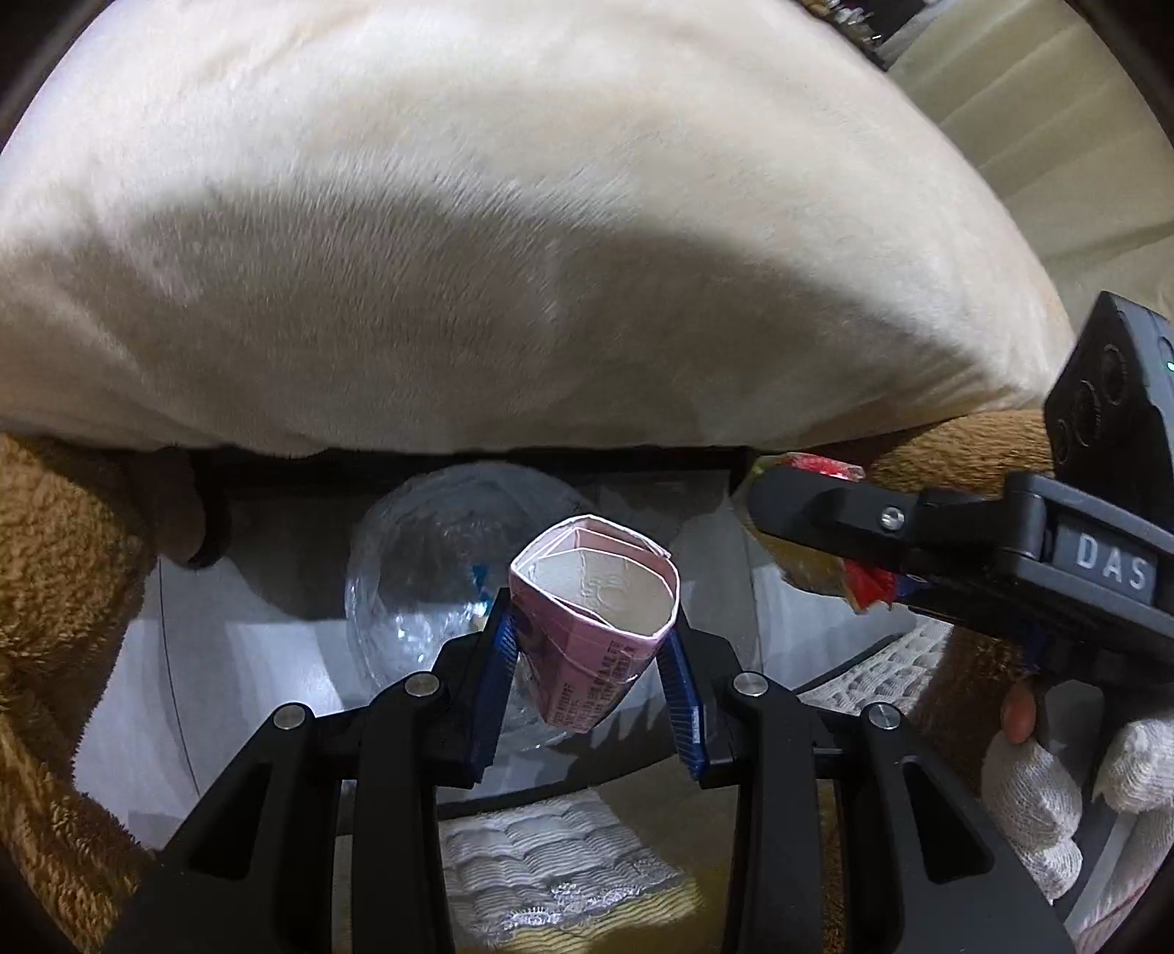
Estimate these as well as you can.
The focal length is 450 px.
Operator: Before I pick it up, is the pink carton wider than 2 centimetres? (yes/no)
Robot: yes
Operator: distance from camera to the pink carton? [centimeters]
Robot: 9.5 centimetres
